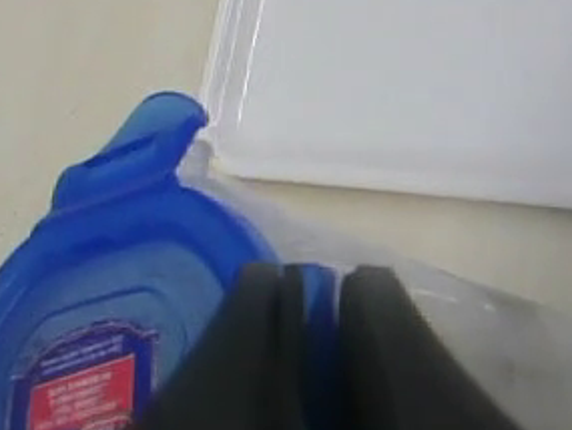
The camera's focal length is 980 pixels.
Q: What's the depth of the lid at [77, 358] in this frame?
A: 5.0 cm B: 9.2 cm C: 17.0 cm
A: C
Q: Looking at this photo, what's the depth of point [63, 370]?
A: 10.5 cm B: 17.2 cm
A: B
Q: Depth estimate for point [562, 218], please.
A: 30.5 cm B: 16.9 cm
A: A
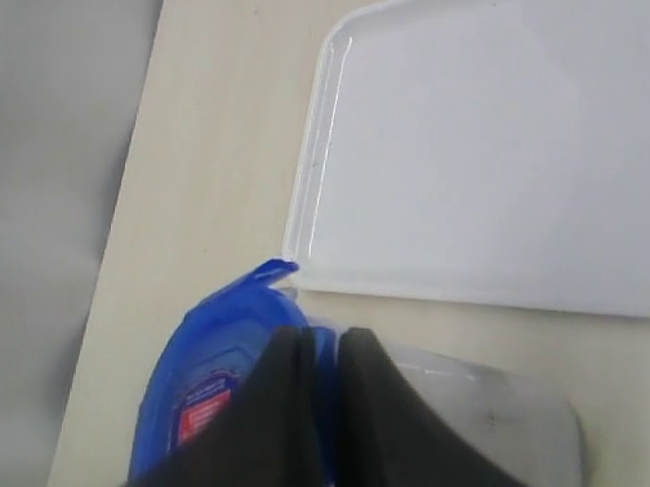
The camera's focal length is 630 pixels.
Q: What's the depth of the tray at [310, 188] in this frame?
A: 62.7 cm B: 42.4 cm
A: B
Q: Looking at this photo, what's the depth of point [562, 177]?
A: 14.4 cm B: 3.2 cm C: 30.7 cm D: 6.8 cm
A: C
Q: Depth estimate for point [302, 169], please.
A: 42.9 cm B: 11.6 cm C: 82.3 cm D: 22.3 cm
A: A
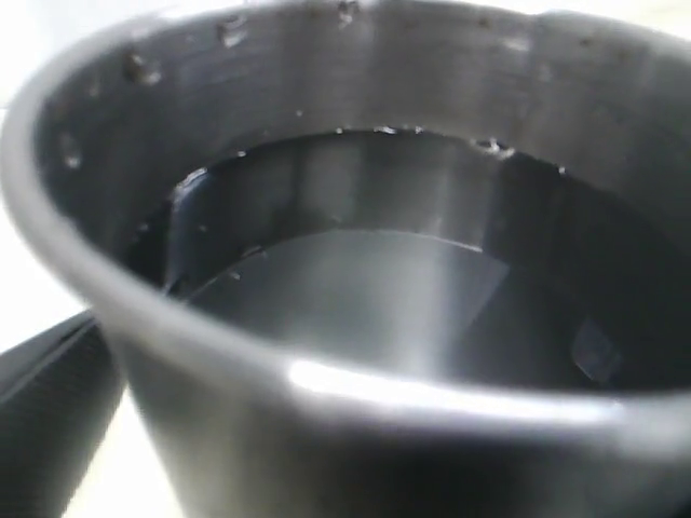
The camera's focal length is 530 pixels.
Q: What's the depth of point [30, 55] in this frame?
A: 17.9 cm B: 8.4 cm C: 38.1 cm
A: C
Q: Looking at this photo, what's the depth of point [58, 33]?
A: 10.3 cm B: 38.6 cm C: 5.3 cm D: 19.9 cm
A: B
Q: Depth estimate for point [18, 27], please.
A: 18.8 cm B: 36.7 cm C: 71.5 cm
A: B
